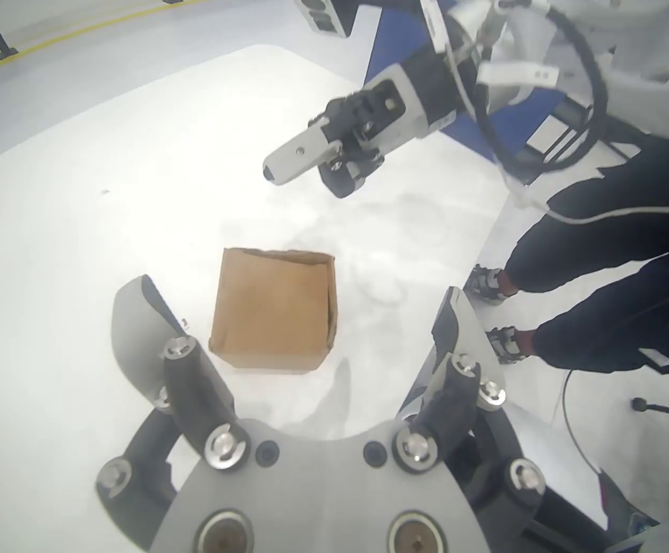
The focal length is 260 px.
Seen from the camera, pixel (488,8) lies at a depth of 5.6in.
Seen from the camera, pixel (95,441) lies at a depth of 7.2in.
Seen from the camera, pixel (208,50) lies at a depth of 69.0in.
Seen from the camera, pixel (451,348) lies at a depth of 3.8in.
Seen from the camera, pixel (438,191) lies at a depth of 15.4in.
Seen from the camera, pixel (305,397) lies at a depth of 9.0in.
